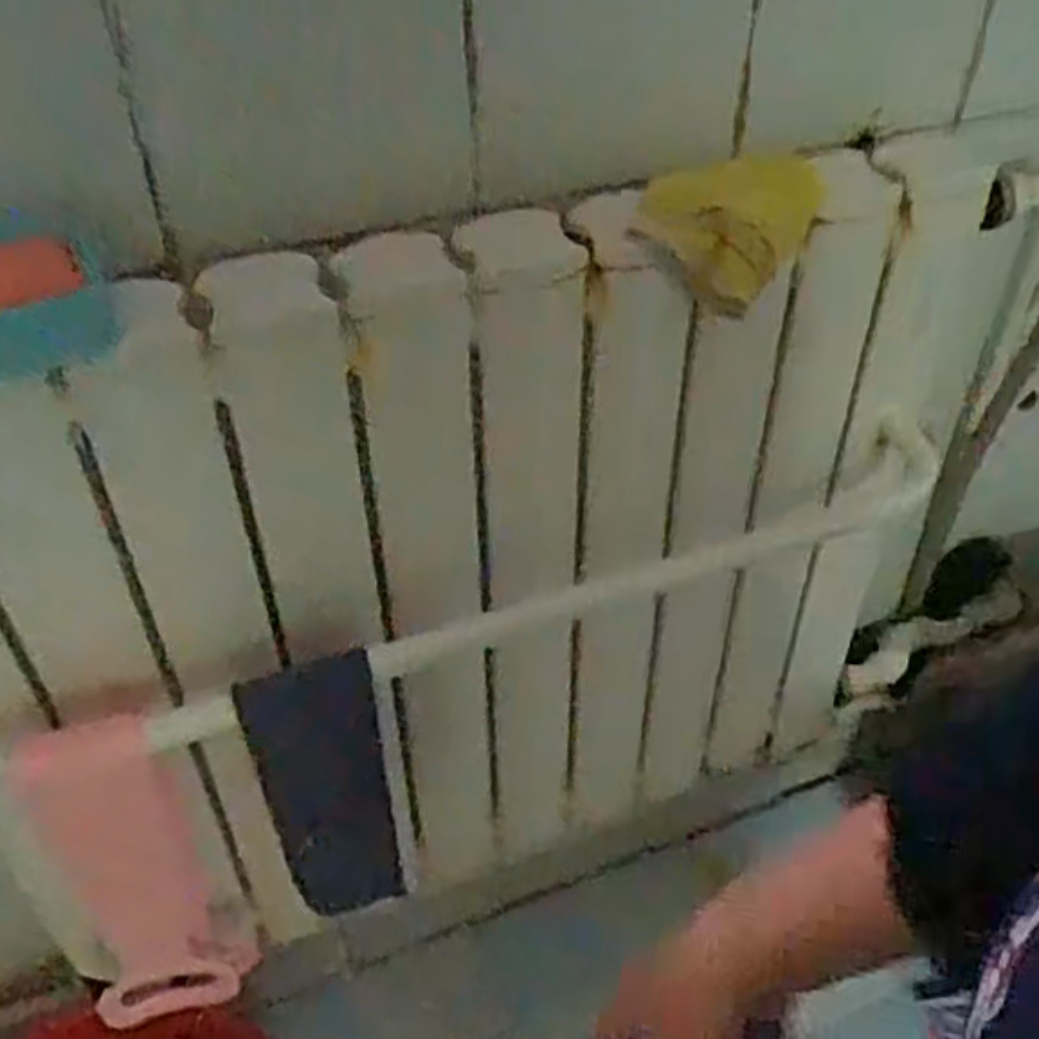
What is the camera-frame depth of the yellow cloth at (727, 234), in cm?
76.8
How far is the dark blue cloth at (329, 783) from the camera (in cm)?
78.8
